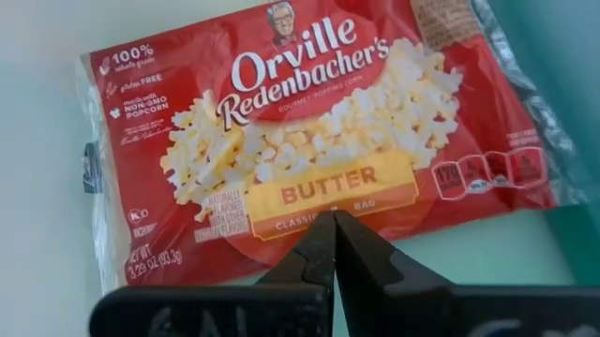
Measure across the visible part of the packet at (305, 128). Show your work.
Actual size ≈ 15.3 cm
Edges: (101, 174), (526, 80)
Size in the image = sqrt((526 - 101)^2 + (174 - 80)^2) = 435 px
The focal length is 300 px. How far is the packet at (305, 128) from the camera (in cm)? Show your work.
Depth = focal length * actual size / size in the image = 300 * 15.3 / 435 = 10.6 cm
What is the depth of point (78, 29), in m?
0.137
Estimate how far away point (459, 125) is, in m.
0.104
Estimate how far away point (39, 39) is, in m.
0.137
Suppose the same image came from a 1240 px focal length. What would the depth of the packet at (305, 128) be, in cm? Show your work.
Depth = focal length * actual size / size in the image = 1240 * 15.3 / 435 = 43.6 cm
